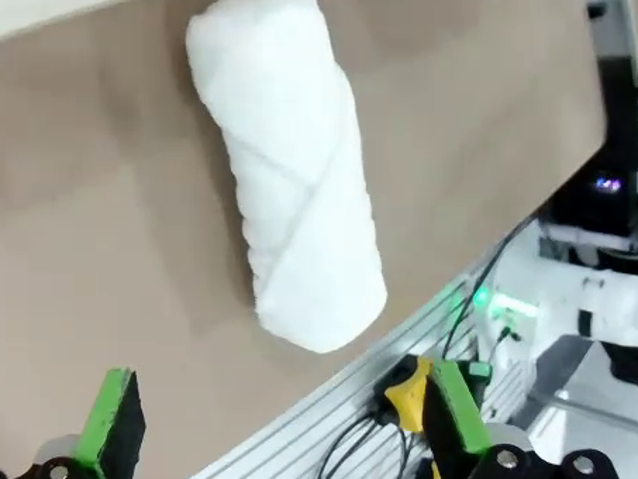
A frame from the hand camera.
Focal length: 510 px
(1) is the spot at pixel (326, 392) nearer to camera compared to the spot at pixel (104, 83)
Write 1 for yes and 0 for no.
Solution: 0
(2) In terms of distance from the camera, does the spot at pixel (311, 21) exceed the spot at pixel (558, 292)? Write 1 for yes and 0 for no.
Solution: 0
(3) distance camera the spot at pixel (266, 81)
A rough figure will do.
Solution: 25 centimeters
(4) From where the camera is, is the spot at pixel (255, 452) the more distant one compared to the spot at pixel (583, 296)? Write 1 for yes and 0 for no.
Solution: 0
